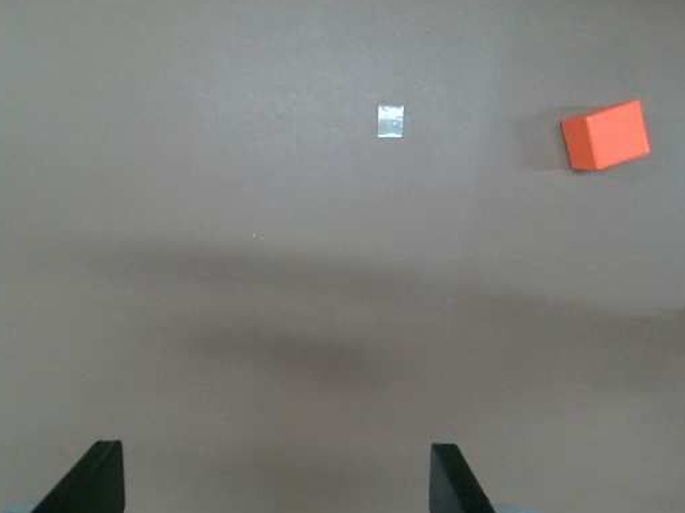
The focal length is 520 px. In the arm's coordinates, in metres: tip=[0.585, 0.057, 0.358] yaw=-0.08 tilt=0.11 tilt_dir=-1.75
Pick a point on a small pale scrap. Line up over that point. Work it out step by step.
Small pale scrap: pixel (392, 120)
Going straight down, the gripper lands at: (304, 249)
Error right in the picture ≈ 0.086 m
Error up in the picture ≈ 0.123 m
Picture right, in the arm's axes = (cos(yaw), sin(yaw)) = (cos(-0.08), sin(-0.08)) = (0.997, -0.080)
Picture up, in the arm's axes = (-sin(yaw), cos(yaw)) = (0.080, 0.997)
Move = error right × picture right + error up × picture up = 0.086 × (0.997, -0.080) + 0.123 × (0.080, 0.997) = (0.096, 0.116) m
New position = tip + move = (0.585, 0.057) + (0.096, 0.116) = (0.681, 0.173) m
Length of the move = √(0.096² + 0.116²) = 0.151 m
Lined up before the move (within 0.02 m)? 0.151 ≥ 0.02, so no
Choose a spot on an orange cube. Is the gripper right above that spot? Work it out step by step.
Orange cube: pixel (607, 136)
Going straight down, the gripper lands at: (304, 249)
Error right in the picture ≈ 0.269 m
Error up in the picture ≈ 0.105 m
Picture right, in the arm's axes = (cos(yaw), sin(yaw)) = (cos(-0.08), sin(-0.08)) = (0.997, -0.080)
Picture up, in the arm's axes = (-sin(yaw), cos(yaw)) = (0.080, 0.997)
Move = error right × picture right + error up × picture up = 0.269 × (0.997, -0.080) + 0.105 × (0.080, 0.997) = (0.277, 0.083) m
New position = tip + move = (0.585, 0.057) + (0.277, 0.083) = (0.862, 0.140) m
Length of the move = √(0.277² + 0.083²) = 0.289 m
Lined up (within 0.02 m)? 0.289 ≥ 0.02, so no
